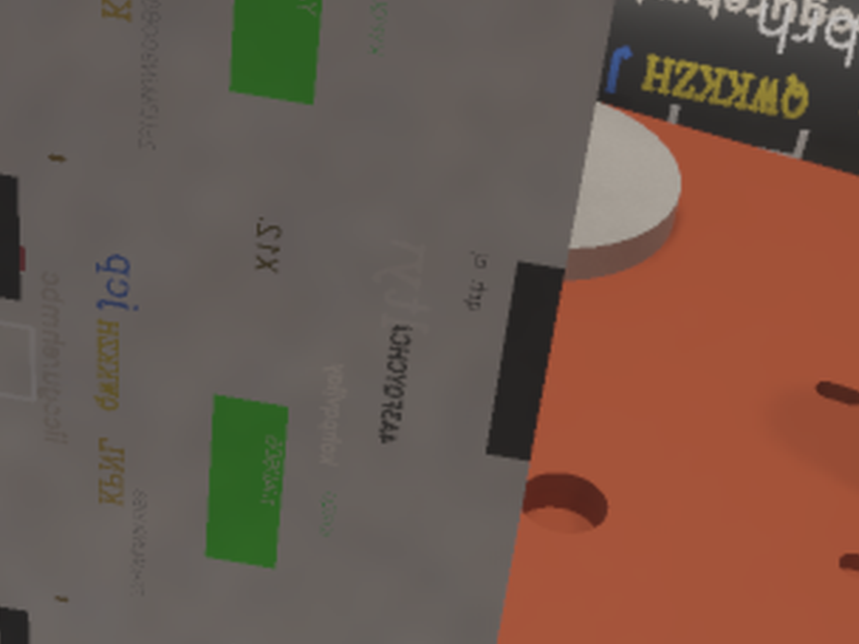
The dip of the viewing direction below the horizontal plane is 37°.
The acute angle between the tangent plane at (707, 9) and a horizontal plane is 47°.
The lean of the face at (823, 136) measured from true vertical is 9°.
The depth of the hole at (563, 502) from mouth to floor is 0.008 m.
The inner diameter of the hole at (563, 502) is 0.014 m.
